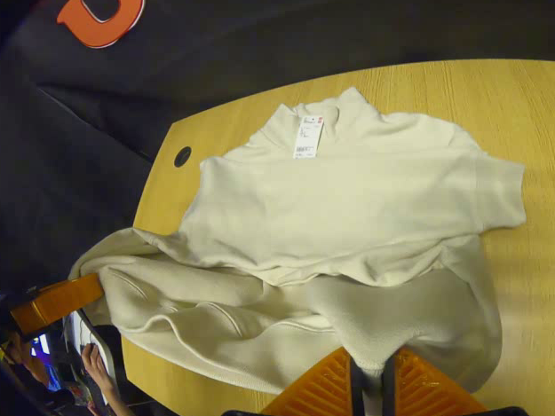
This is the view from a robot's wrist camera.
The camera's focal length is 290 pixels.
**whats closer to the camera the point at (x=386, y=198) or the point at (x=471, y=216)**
point at (x=471, y=216)

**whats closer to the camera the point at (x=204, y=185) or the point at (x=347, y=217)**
point at (x=347, y=217)

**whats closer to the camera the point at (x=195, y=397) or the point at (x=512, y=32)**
point at (x=512, y=32)

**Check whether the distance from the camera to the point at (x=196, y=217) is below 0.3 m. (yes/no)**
no

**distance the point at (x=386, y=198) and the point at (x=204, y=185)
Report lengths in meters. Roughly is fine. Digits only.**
0.31

